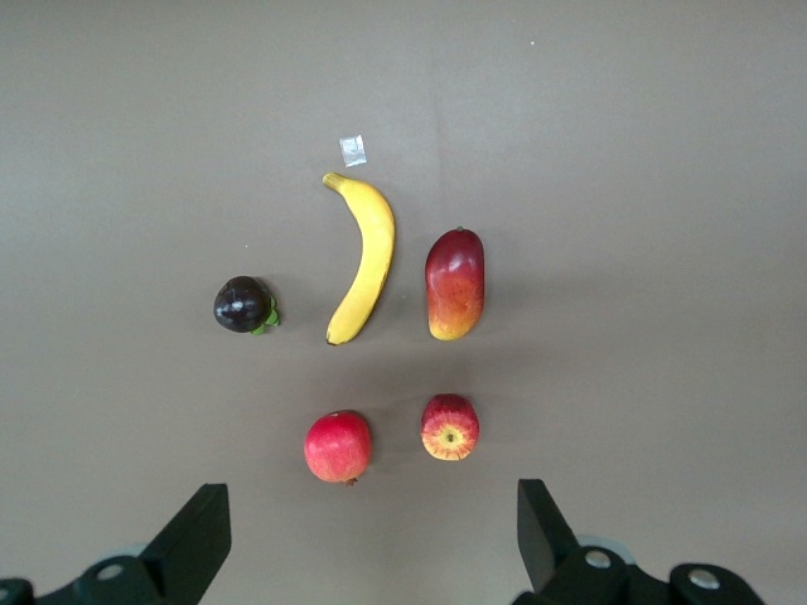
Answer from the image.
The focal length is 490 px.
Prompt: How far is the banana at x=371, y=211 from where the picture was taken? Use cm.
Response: Around 52.1 cm.

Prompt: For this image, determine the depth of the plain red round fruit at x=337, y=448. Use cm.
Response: Roughly 54.5 cm from the viewpoint.

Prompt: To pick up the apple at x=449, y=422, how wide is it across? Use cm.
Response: I'd estimate 6.4 cm.

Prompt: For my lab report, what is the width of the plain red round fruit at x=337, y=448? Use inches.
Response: I'd estimate 3.0 in.

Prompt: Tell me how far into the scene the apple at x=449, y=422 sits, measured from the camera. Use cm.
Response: Around 54.2 cm.

